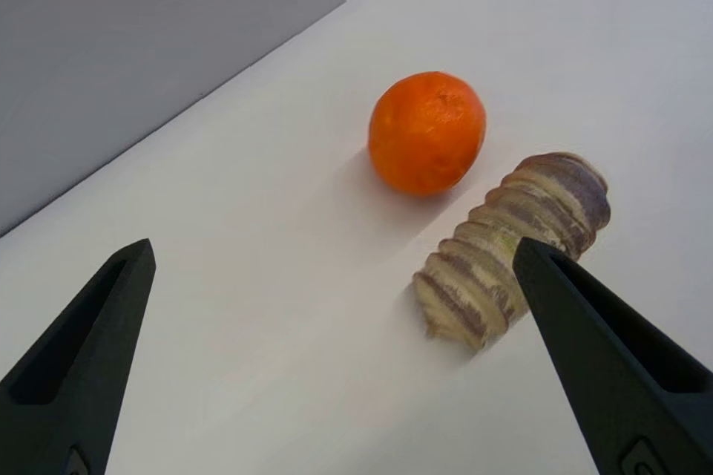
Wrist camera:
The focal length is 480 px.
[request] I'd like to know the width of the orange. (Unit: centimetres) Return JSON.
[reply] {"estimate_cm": 7.1}
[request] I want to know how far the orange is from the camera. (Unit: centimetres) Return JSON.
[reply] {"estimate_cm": 28.8}
